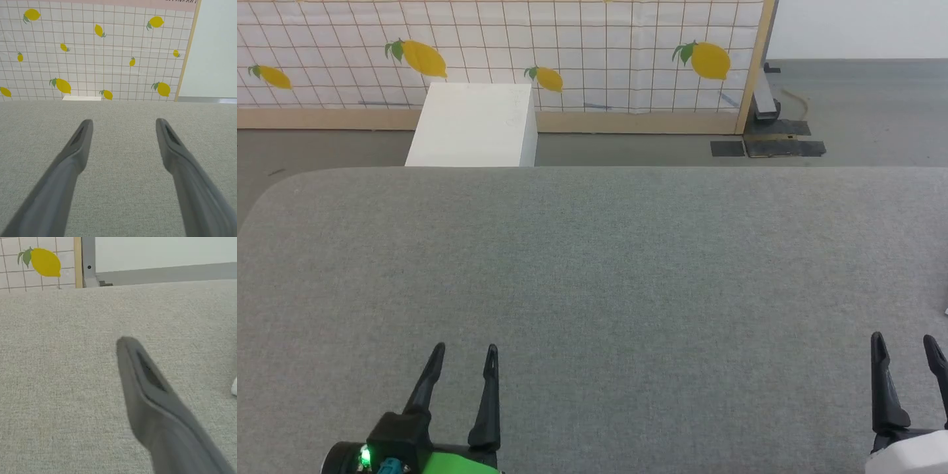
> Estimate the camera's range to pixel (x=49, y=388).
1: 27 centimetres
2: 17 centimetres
1
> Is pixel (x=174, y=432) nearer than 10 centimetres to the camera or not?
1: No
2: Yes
2
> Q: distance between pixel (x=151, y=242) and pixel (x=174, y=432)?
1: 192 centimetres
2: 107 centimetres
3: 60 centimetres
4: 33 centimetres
2
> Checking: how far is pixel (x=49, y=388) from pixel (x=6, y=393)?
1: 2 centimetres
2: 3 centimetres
2
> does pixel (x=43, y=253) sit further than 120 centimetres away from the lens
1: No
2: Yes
1
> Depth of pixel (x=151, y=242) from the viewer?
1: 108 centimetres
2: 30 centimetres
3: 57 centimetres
1
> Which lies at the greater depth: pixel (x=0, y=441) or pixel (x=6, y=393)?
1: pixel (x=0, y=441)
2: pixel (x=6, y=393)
2
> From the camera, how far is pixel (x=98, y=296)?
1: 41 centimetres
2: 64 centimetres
1
